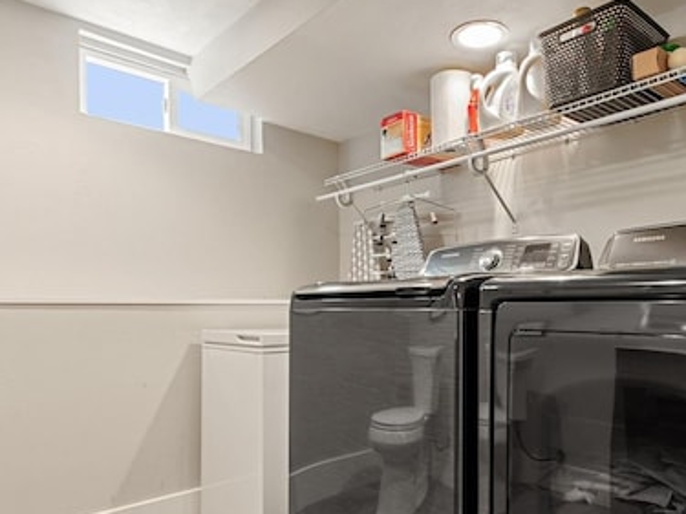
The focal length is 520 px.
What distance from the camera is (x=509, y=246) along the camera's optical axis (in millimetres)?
1811

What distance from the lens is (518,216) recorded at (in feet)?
6.67

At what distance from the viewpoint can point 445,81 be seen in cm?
205

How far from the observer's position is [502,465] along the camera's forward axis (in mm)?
1035

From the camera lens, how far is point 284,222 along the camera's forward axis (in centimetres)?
296

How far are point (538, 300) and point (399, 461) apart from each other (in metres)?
0.56

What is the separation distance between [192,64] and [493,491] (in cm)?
238

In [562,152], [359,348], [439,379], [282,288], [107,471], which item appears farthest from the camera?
[282,288]

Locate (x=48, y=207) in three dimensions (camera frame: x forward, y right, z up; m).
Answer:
(2.32, -1.14, 0.18)

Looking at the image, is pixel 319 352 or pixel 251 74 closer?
pixel 319 352

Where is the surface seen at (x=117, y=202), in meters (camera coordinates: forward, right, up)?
(2.48, -0.95, 0.22)

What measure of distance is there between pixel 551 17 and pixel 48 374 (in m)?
2.25

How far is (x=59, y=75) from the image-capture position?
2.41m

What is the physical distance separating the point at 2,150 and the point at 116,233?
18.5 inches

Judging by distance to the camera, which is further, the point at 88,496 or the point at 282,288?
the point at 282,288

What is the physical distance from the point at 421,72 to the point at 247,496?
183cm

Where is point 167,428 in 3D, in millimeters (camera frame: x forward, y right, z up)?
(2400, -762, -773)

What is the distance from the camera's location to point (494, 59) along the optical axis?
2.05m

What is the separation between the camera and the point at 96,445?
2.24 meters

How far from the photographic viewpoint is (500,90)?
187cm

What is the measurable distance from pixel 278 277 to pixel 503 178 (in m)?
1.35

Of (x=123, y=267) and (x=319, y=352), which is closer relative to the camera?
(x=319, y=352)

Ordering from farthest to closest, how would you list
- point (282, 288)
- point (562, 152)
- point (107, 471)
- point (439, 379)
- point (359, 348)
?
point (282, 288) > point (107, 471) > point (562, 152) > point (359, 348) > point (439, 379)
